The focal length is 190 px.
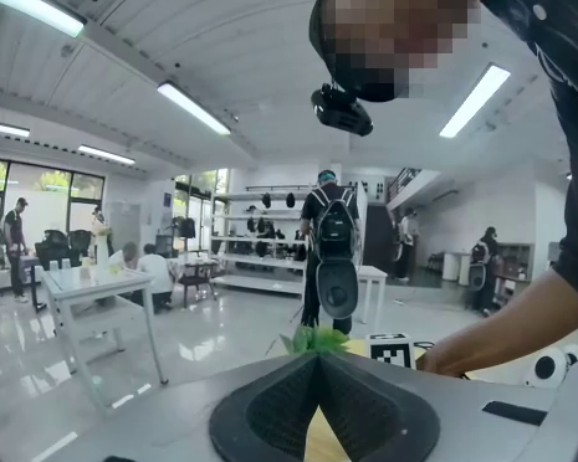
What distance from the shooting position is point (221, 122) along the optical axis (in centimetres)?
230.5

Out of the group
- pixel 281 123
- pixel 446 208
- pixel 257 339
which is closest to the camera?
pixel 257 339

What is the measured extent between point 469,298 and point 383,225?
3.451 m

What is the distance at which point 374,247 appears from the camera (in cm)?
534.0

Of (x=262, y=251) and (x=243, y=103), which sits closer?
(x=243, y=103)

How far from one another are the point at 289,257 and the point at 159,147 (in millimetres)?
3437

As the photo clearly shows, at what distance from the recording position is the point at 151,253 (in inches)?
88.40

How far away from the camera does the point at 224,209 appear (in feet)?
14.068

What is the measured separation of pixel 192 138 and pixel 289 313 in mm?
3434

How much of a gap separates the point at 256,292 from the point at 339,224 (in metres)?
2.409

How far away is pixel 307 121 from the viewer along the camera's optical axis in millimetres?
2653

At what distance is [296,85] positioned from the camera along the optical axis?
195.6 centimetres

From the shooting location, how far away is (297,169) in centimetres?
608.7

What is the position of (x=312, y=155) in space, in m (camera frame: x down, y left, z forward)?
(-1.425, -0.421, 3.468)

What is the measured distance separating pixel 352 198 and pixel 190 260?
7.747 feet

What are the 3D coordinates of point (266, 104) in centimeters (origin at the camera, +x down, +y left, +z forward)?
(-152.1, 29.3, 211.4)

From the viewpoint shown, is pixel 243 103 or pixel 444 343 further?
pixel 243 103

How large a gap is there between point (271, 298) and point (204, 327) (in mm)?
1279

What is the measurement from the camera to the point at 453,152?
252.4cm

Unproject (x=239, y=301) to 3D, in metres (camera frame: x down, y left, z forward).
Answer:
(1.075, 0.794, 2.777)

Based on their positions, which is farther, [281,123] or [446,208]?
[446,208]

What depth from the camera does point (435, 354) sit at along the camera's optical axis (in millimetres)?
176

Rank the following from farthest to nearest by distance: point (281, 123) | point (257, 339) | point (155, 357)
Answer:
point (281, 123)
point (257, 339)
point (155, 357)
